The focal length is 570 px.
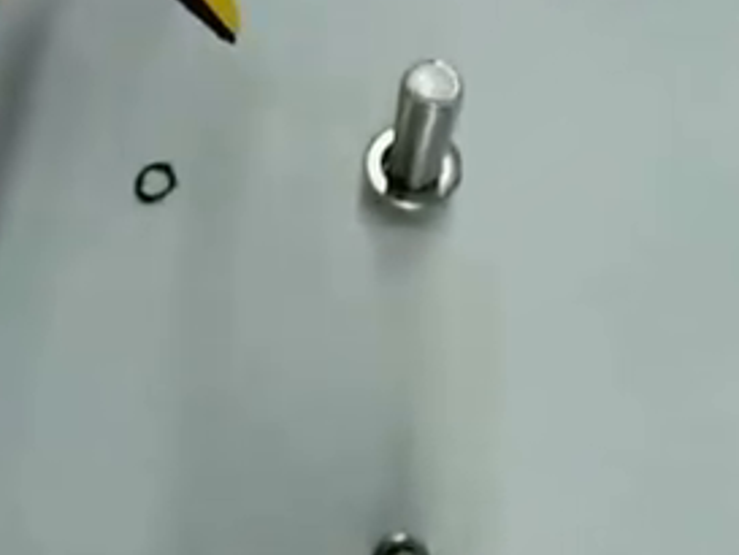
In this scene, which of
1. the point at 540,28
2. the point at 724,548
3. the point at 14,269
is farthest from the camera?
the point at 540,28

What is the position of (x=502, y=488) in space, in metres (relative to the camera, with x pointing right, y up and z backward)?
(0.046, -0.072, -0.185)

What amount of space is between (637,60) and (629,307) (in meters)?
0.133

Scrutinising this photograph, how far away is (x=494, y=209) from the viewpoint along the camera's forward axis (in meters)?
0.219

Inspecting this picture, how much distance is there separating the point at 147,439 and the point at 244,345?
49 millimetres

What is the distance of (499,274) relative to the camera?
0.211 m

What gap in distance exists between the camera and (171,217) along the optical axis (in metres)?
0.215

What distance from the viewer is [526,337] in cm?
20.3

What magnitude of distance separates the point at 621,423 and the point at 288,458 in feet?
0.401

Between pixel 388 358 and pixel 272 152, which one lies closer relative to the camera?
pixel 388 358

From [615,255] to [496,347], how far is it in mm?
65

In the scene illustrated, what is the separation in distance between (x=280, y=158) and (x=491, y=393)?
0.398ft

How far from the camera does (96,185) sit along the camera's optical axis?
0.219 m

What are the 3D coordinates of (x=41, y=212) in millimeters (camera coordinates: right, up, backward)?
(-138, 31, -215)

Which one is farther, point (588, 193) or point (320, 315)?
point (588, 193)

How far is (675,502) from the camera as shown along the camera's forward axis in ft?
0.604

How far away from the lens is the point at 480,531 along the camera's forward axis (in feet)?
0.591

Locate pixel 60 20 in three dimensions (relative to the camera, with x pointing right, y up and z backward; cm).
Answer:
(-16.2, 14.1, -25.1)

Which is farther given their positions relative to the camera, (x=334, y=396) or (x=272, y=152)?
(x=272, y=152)

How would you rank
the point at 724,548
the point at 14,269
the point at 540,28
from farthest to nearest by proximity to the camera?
the point at 540,28, the point at 14,269, the point at 724,548

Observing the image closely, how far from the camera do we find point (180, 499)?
181 mm

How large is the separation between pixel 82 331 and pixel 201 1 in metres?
0.128

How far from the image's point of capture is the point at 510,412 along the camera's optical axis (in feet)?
0.637
